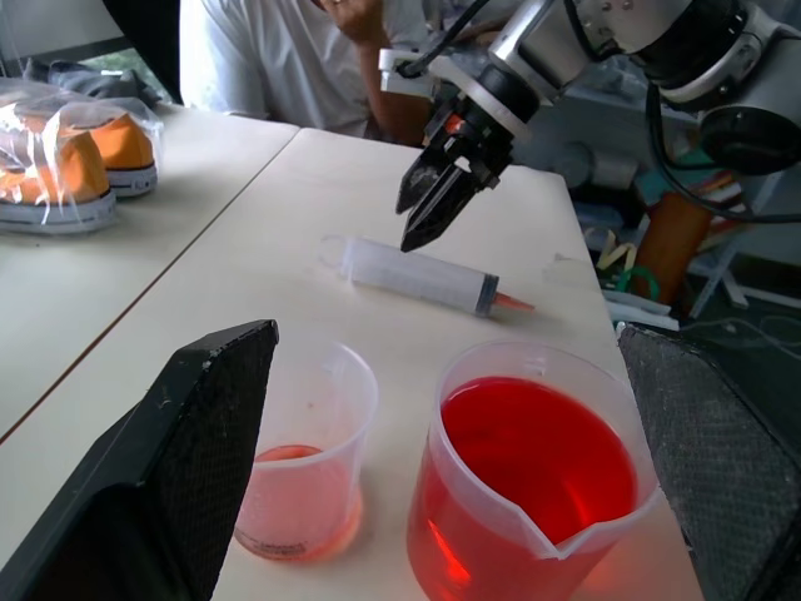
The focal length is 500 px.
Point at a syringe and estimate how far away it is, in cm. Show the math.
Pixel: (371, 263)
Endpoints: (342, 256), (533, 308)
Size in pixels = √((533 − 342)² + (308 − 256)²) = 198 px
Physical size ≈ 16.8 cm
Depth = focal length × physical size ÷ size in pixels = 500 × 16.8 ÷ 198 = 42.4 cm
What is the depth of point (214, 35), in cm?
82.6
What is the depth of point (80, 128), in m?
0.425
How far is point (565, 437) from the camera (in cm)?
23.5
